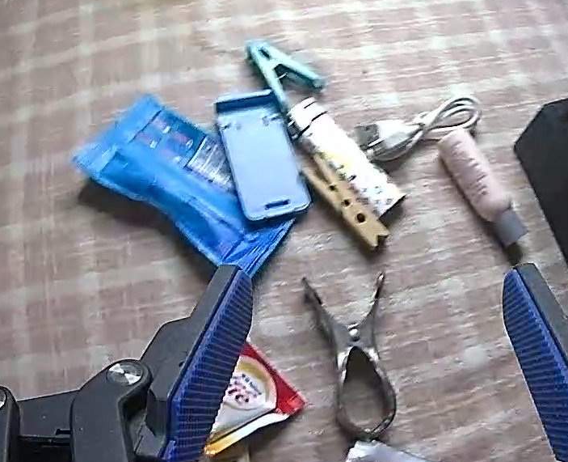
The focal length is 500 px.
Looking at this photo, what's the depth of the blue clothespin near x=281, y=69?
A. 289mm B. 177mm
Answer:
A.
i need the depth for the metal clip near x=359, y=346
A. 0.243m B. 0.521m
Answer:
A.
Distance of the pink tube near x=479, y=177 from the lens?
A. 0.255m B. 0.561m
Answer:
A.
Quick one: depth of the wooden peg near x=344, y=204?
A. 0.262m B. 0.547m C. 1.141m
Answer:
A.
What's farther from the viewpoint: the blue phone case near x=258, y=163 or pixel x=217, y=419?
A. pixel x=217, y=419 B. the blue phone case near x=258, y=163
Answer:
B.
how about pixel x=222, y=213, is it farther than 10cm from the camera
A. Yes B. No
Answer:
A.
